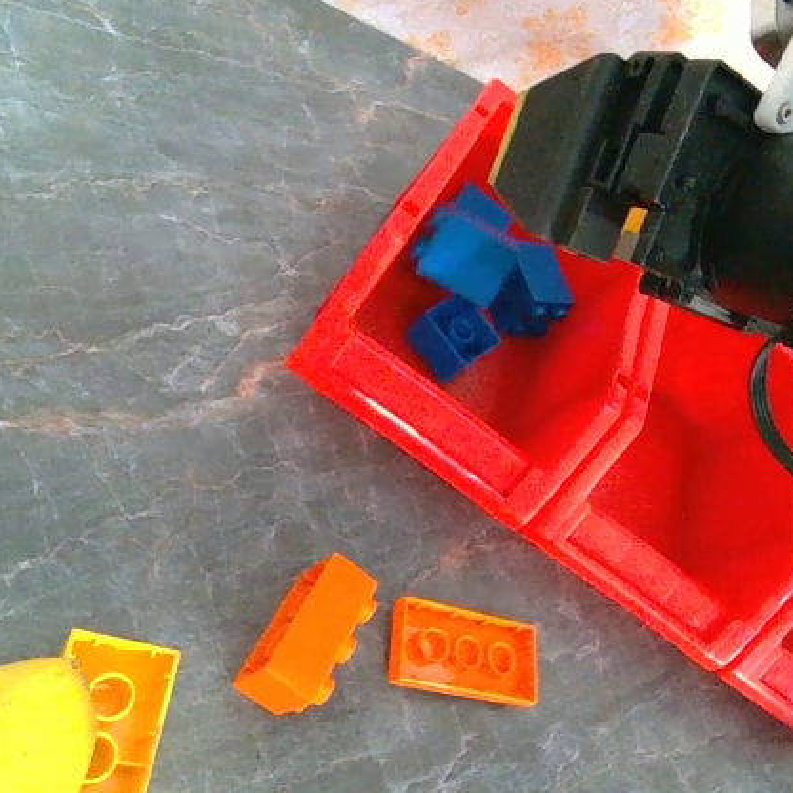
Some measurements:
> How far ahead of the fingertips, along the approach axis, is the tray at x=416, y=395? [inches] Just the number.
8.0
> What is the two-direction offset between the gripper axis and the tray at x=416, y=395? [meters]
left by 0.015, then down by 0.051
